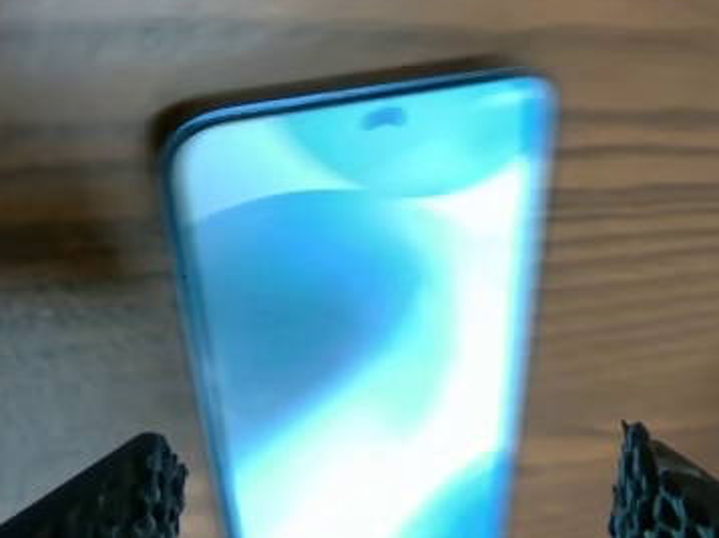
What's the left-right separation from the fingertips to the phone? 0.008 metres to the left
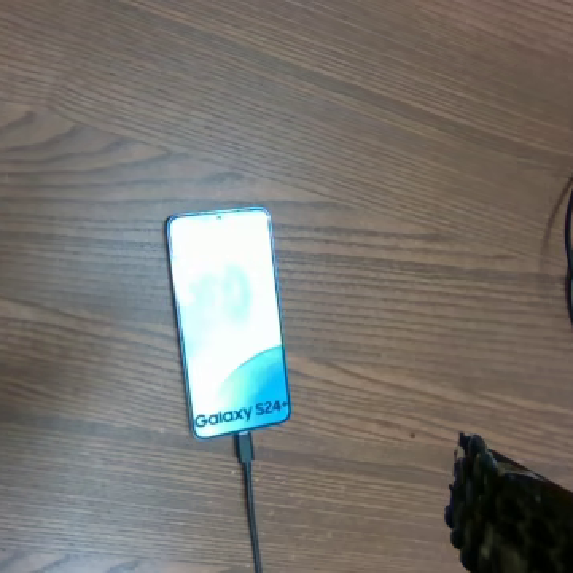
What's the left-right separation from the fingertips to the phone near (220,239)? 0.005 metres to the right
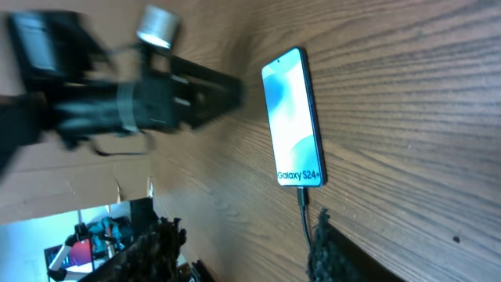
What's the left-right separation from the fingertips to the phone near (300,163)? 0.059 metres to the right
